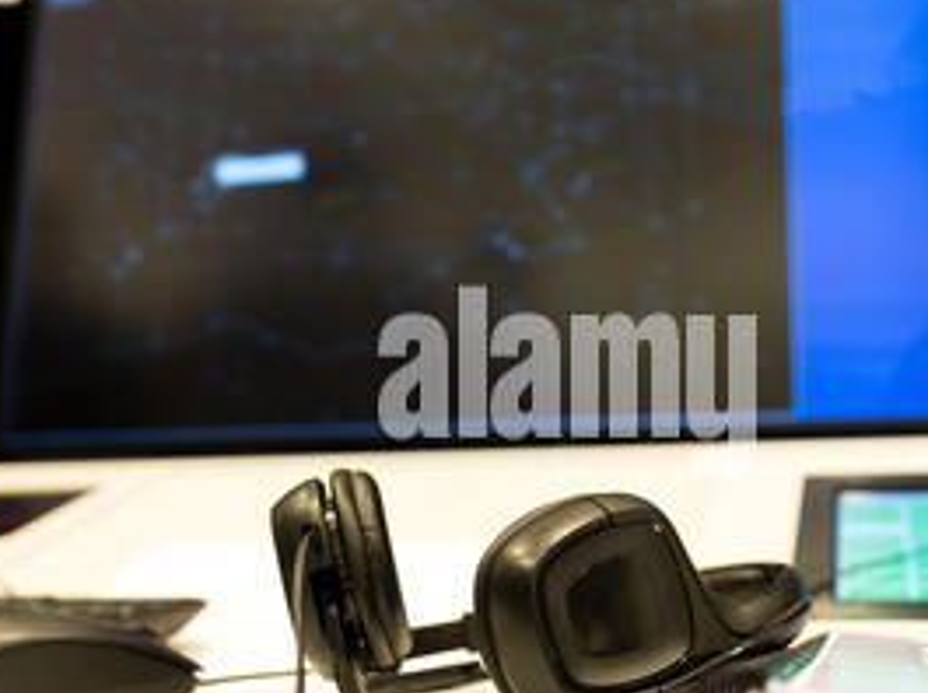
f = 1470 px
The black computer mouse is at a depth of 0.562 m.
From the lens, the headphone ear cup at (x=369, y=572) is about 0.529 m away.
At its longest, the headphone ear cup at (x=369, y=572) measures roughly 0.073 m.
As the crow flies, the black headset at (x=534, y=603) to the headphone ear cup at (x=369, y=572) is 0.073 m.
